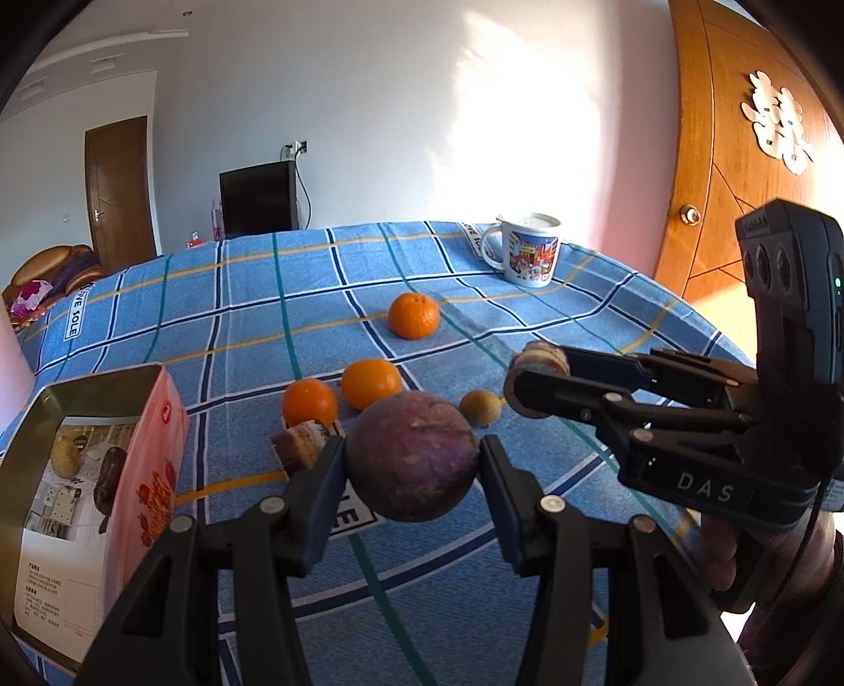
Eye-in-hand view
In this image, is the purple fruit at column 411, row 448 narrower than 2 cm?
no
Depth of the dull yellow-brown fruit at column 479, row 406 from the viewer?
19.8 cm
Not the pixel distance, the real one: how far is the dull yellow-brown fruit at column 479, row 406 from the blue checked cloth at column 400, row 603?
12.5 cm
